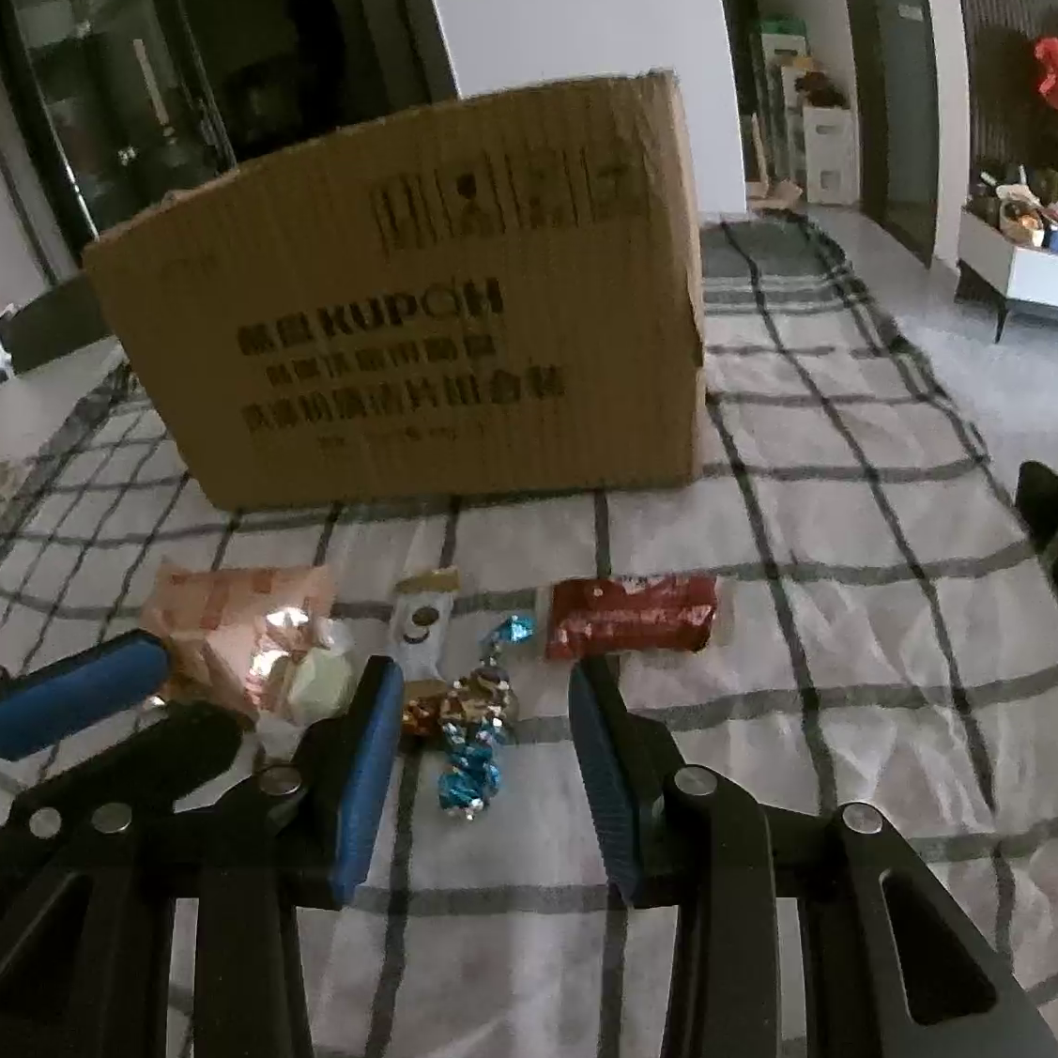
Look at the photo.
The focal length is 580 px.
1. With a single light equally far from each, which of the brown cardboard box seen at (453,294) or the red snack packet seen at (609,612) would shade a bigger patch of the surface behind it?
the brown cardboard box
2. If you could just squeeze the brown cardboard box seen at (453,294) through an opening, would the red snack packet seen at (609,612) make it through that same opening?
yes
